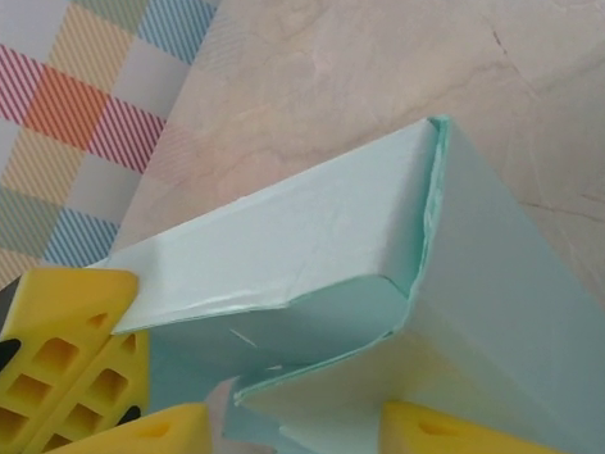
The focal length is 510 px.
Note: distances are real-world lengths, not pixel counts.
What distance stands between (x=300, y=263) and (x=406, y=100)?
19.7 cm

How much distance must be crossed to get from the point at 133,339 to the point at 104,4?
24.97 inches

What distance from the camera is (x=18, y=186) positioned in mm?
679

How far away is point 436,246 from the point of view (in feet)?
0.273

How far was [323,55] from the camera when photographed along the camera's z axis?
0.366m

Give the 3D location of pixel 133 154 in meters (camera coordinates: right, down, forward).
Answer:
(-0.248, -0.106, 0.733)

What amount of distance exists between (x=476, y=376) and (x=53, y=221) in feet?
2.425

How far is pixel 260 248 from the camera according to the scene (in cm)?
11.0

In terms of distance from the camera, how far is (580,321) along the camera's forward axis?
0.390ft

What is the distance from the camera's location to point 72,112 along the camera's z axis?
2.231 ft

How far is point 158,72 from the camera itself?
0.713m

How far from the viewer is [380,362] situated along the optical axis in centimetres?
8.7

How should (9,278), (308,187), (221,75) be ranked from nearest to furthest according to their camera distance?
(308,187) < (221,75) < (9,278)

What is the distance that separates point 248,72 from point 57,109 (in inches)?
13.29

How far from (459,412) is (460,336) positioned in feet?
0.067

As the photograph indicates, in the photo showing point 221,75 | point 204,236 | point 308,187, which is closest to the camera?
point 308,187

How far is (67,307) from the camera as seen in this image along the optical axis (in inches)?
5.65

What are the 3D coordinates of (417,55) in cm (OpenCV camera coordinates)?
(6.2, -9.2, 27.4)

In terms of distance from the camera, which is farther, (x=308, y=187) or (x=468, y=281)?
(x=308, y=187)

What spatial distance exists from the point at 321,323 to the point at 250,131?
1.146ft

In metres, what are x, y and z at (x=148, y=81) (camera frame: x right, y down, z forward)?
(-0.219, -0.206, 0.710)

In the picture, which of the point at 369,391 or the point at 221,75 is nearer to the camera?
the point at 369,391

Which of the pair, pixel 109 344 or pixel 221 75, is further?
pixel 221 75
